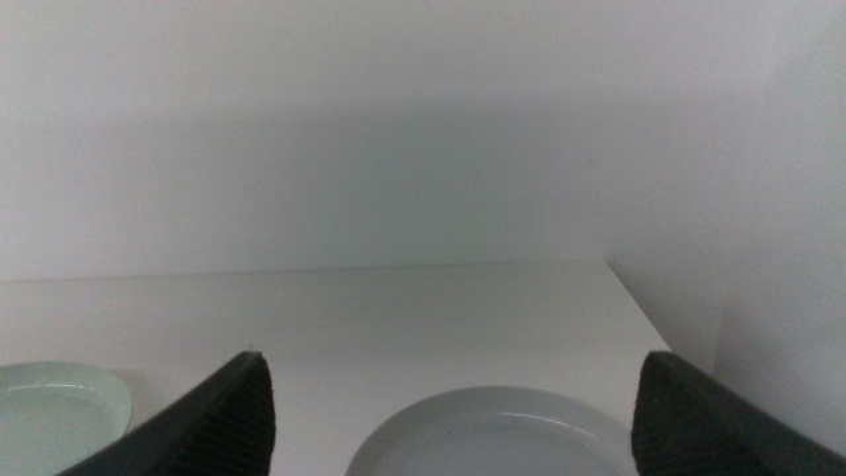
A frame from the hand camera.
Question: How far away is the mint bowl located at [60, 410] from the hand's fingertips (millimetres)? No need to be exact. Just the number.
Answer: 419

